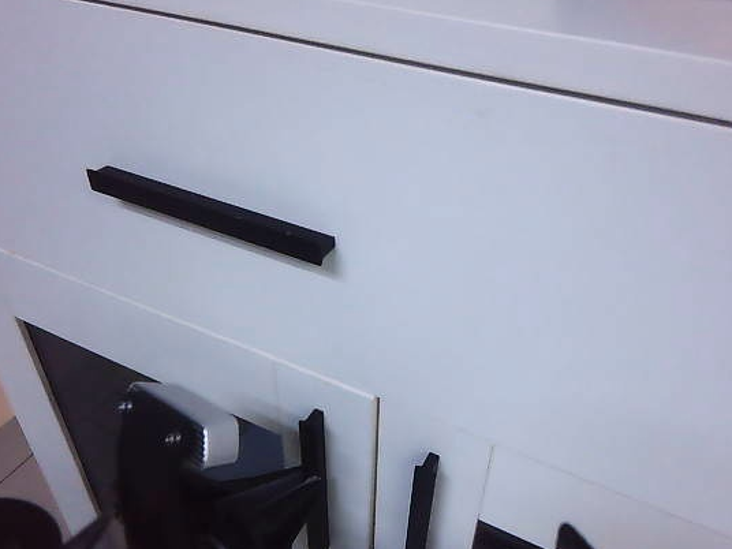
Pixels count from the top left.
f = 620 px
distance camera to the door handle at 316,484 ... 39.2 cm.
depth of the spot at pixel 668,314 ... 24.0 cm.
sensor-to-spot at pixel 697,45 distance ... 20.1 cm.
